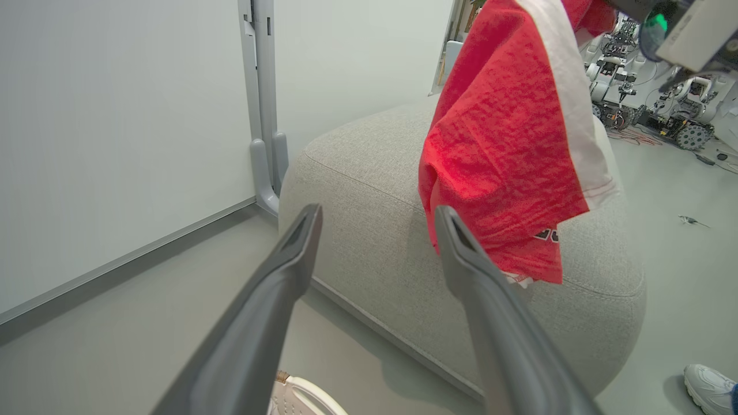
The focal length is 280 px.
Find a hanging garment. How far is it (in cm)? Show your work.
Pixel: (507, 144)
Opposite edges: (425, 141), (598, 141)
Size in the image = 598 - 425 = 173 px
True size ≈ 13.8 cm
Depth = focal length · true size / size in the image = 280 · 13.8 / 173 = 22.3 cm
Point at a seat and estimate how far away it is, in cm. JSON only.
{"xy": [357, 173], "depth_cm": 43.9}
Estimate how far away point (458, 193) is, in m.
0.246
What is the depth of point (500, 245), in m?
0.267
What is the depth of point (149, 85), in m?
0.485
